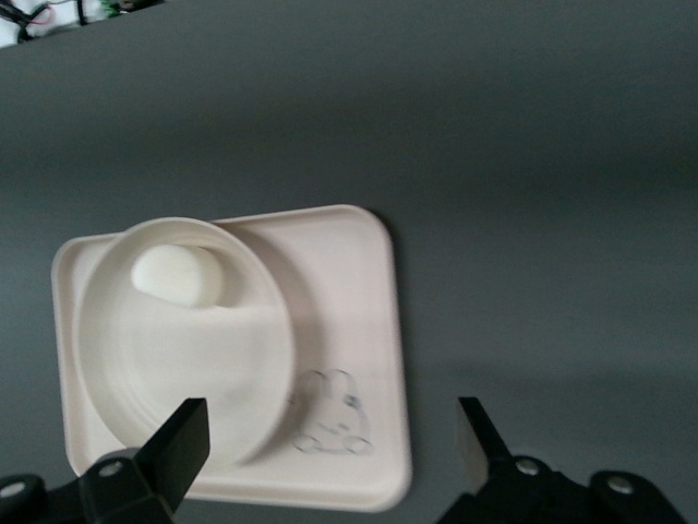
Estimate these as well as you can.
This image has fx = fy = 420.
> How far is the tray at (349, 284) from me, looking through this camera?
315 millimetres
> Find the distance between the surface at (626, 380) and the camera.
271 millimetres
> Can you tell if the surface at (506, 373) is closer to the camera than the surface at (203, 64)? Write 1 for yes and 0 for no.
1
> Kindly provide the distance between the surface at (626, 380) and the tray at (349, 284).
195 millimetres
> What depth would a depth sensor at the camera report for the surface at (309, 305)?
323 millimetres
